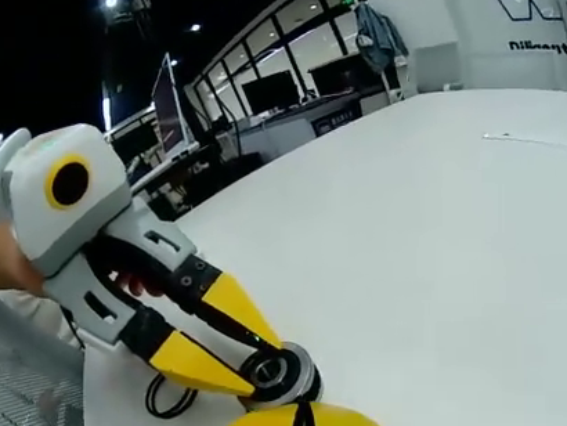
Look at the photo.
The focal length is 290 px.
Operator: How far away from the viewer does point (251, 215) sit?
A. 41.4 centimeters
B. 21.1 centimeters
Robot: A
Operator: Please compare point (385, 350) and point (202, 248) and say which is nearer to the camera.
A. point (202, 248)
B. point (385, 350)
Robot: B
Operator: Depth reading at point (486, 393)?
A. 8.5 centimeters
B. 5.7 centimeters
Robot: A
Operator: I want to know how far point (343, 363) is from the camera.
A. 4.6 centimeters
B. 7.9 centimeters
C. 13.6 centimeters
D. 2.7 centimeters
Robot: C
Operator: Does point (488, 245) appear deeper in the image than point (343, 87)?
A. Yes
B. No
Robot: B
